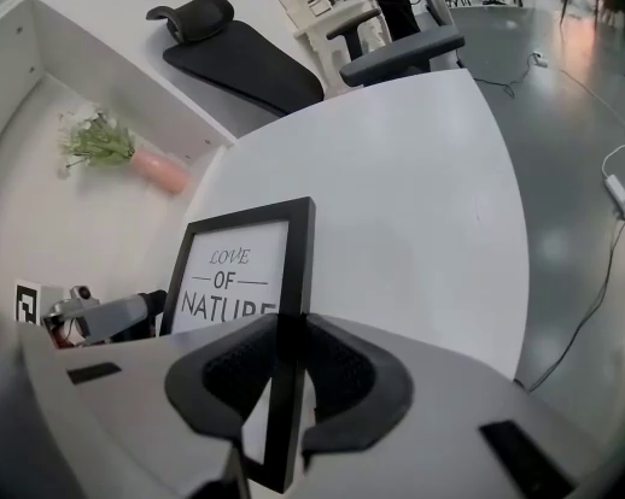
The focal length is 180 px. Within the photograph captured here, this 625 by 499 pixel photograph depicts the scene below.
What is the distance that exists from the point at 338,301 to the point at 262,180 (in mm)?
153

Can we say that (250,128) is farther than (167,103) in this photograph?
Yes

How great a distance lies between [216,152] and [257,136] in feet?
0.371

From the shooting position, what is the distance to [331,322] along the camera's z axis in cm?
10.1

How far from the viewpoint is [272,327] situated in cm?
10.3

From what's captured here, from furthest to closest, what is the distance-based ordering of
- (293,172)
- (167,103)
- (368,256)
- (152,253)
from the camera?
(152,253) → (167,103) → (293,172) → (368,256)

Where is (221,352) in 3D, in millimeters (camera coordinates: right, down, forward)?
(-36, 43, 65)

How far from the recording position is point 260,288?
122 millimetres

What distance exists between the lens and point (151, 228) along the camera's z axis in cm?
36.1

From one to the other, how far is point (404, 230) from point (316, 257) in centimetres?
5.6

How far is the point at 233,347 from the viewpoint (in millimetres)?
71

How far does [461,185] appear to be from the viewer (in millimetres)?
86

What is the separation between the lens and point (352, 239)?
0.113 m

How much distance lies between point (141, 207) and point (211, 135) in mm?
272

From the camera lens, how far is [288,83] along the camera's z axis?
0.455m

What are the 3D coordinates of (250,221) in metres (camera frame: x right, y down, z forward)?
(-0.047, -0.021, 0.132)

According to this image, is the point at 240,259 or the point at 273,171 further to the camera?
the point at 273,171

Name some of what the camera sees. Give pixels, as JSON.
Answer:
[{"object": "black office chair", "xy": [241, 60]}]
